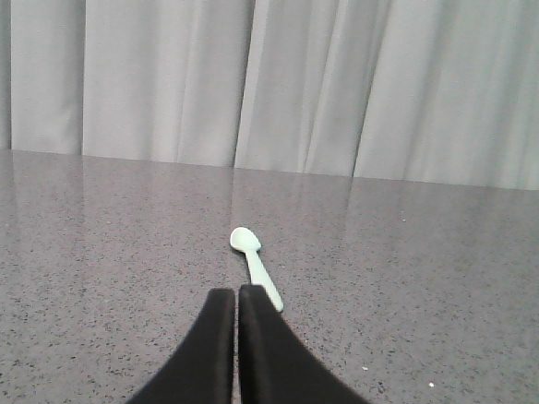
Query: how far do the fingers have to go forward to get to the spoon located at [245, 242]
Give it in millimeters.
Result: 330
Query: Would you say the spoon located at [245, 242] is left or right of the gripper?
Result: right
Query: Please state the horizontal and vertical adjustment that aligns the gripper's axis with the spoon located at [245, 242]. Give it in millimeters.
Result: 18 to the right, 145 down
